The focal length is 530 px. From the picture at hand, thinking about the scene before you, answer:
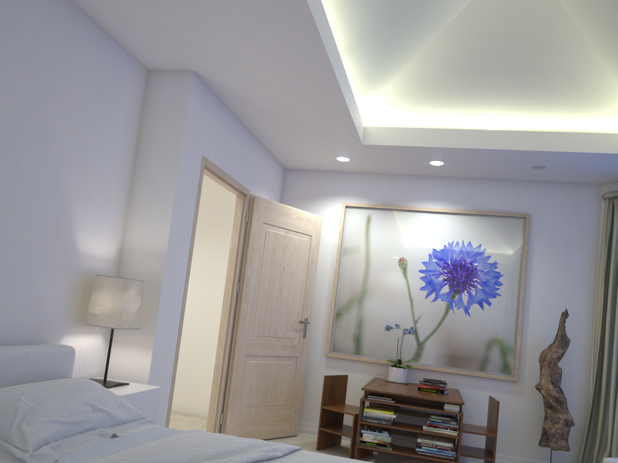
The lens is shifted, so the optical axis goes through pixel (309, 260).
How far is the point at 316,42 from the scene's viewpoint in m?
2.77

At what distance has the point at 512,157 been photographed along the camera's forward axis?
13.8ft

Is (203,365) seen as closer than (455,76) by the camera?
No

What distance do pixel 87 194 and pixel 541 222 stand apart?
372cm

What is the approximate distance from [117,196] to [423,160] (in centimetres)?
255

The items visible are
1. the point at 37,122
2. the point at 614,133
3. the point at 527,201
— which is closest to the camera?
the point at 37,122

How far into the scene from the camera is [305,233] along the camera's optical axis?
483 centimetres

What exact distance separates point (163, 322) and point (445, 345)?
2.62 m

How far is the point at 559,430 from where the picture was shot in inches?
165

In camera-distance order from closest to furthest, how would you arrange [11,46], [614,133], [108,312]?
[11,46], [108,312], [614,133]

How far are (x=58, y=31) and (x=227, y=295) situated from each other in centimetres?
228

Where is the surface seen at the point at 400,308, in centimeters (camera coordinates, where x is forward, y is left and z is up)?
(488, -83, -44)

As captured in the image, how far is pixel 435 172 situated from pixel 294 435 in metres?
2.70

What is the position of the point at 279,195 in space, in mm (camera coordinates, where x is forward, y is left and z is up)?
(5227, 286, 632)

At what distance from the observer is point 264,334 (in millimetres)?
4495

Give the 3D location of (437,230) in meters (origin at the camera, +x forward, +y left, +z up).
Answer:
(4.89, -1.17, 0.27)

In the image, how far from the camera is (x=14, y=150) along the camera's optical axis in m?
2.37

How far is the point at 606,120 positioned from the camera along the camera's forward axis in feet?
12.9

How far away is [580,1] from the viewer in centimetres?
325

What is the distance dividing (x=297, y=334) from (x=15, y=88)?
306 cm

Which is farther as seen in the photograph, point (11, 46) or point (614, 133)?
point (614, 133)

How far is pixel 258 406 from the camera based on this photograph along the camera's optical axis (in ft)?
14.6

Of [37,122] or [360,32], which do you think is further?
[360,32]
